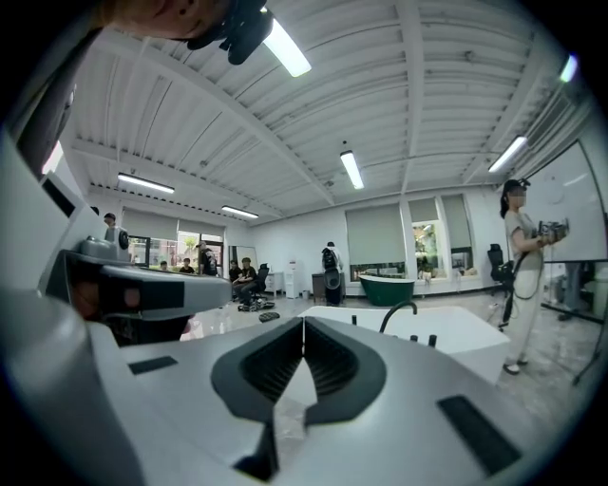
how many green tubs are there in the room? there is one green tub.
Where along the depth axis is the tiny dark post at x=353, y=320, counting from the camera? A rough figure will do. approximately 0.7m
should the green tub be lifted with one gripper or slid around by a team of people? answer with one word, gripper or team team
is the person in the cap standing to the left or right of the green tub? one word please right
